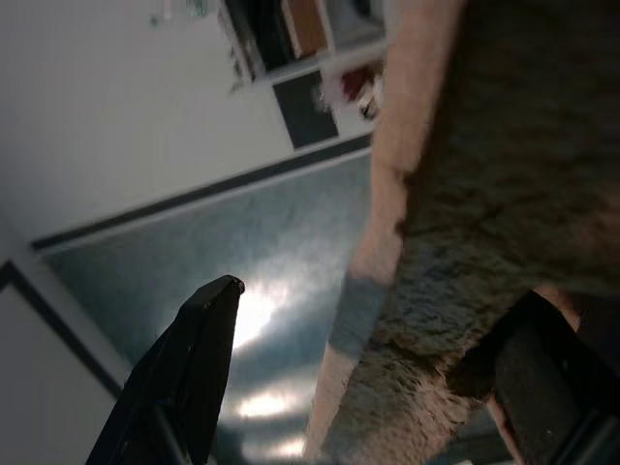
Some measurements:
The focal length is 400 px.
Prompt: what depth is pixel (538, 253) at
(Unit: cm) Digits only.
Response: 6.4

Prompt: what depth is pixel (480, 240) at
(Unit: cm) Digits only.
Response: 6.5

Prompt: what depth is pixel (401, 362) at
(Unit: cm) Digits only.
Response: 9.4

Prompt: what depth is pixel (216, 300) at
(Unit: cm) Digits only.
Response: 9.2

